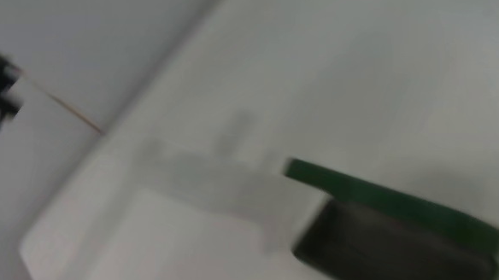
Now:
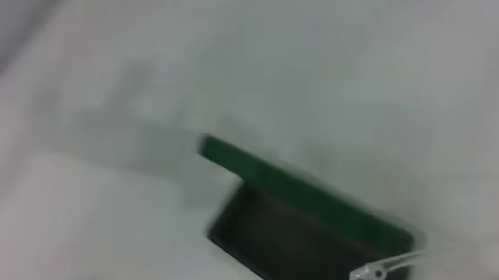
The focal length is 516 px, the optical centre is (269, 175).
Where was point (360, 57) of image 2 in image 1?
[457, 92]
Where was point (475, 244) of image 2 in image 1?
out of view
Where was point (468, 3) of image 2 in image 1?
out of view
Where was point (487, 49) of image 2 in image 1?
out of view
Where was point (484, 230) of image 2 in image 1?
out of view
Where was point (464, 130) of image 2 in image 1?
out of view
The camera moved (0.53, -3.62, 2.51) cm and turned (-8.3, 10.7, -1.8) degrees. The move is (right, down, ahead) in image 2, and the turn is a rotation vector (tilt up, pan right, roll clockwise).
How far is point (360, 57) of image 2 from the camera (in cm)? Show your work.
Same point in image 1: (457, 92)
Lens distortion: small
Without the rotation = (457, 92) rotated by (8.3, -10.7, 1.8) degrees = (361, 23)
Parallax in y = 23 - 57 = -34 px
Pixels from centre = 23 - 175 = -152 px
Depth = (focal length · move down - pixels from centre · move ahead) / parallax = (516 · (-3.62) - (-152) · 2.51) / (-34) = (-1867.92 - (-381.52)) / (-34) = -1486.4 / (-34) = 43.7 cm
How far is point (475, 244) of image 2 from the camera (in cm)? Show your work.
Same point in image 1: out of view, so can't triangulate
Estimated depth ≈ 33.5 cm
